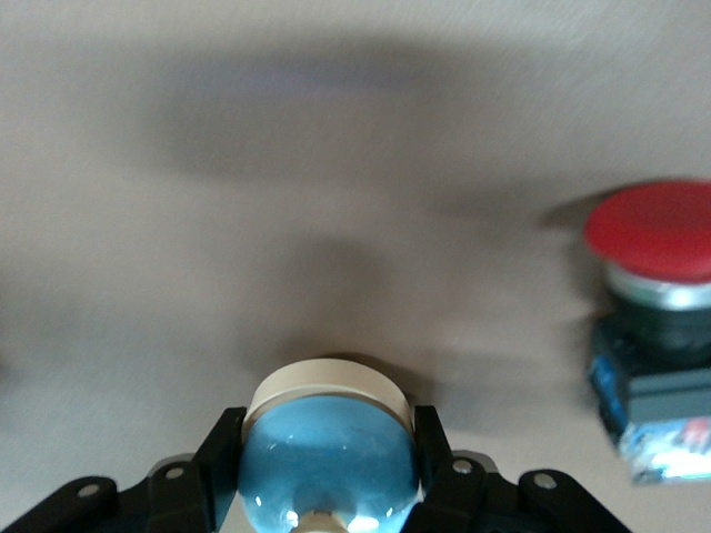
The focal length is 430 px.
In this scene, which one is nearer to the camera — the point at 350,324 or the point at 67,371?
the point at 350,324

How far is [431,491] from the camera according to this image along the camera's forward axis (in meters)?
0.100

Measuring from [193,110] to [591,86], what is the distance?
0.104 m

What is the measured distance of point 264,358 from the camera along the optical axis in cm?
15.5

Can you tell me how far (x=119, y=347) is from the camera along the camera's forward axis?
0.163m

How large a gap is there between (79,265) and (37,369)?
0.061 metres

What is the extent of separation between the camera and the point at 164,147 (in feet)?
0.411

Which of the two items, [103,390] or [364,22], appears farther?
[103,390]

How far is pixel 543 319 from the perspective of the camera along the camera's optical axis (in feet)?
0.433

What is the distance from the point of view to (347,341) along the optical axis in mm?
146

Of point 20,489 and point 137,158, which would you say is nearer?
point 137,158

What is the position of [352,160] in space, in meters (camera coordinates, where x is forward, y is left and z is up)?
(0.119, 0.001, 0.030)

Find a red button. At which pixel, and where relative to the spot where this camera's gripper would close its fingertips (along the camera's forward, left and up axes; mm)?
(656, 322), offset (-65, -80, 47)

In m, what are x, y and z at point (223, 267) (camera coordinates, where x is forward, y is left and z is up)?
(0.141, 0.044, 0.000)

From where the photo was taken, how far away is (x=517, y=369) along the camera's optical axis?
0.141 meters

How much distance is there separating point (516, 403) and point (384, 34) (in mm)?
122

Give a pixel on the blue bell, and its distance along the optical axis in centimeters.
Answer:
(330,455), 11.4 centimeters

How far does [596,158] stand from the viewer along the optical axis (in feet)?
0.360

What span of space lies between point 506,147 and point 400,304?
0.056m
